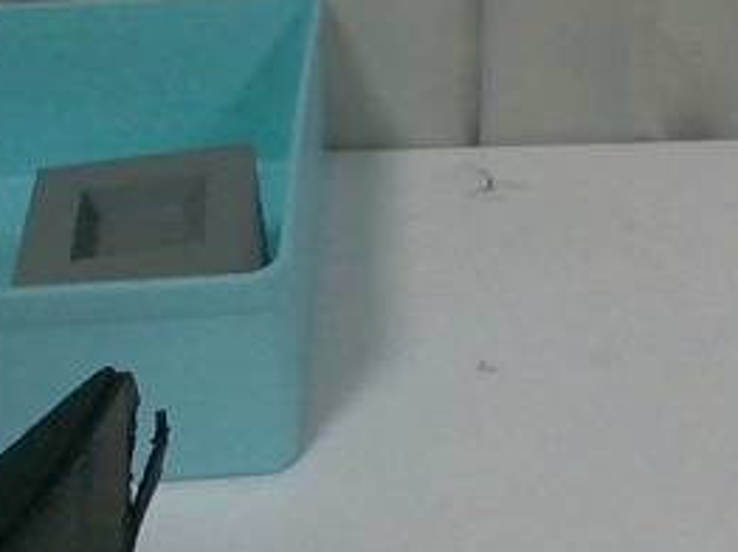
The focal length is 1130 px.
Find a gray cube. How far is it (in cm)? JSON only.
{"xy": [176, 212], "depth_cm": 45.5}
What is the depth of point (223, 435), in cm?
41.2
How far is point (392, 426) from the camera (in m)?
0.449
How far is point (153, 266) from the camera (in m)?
0.405
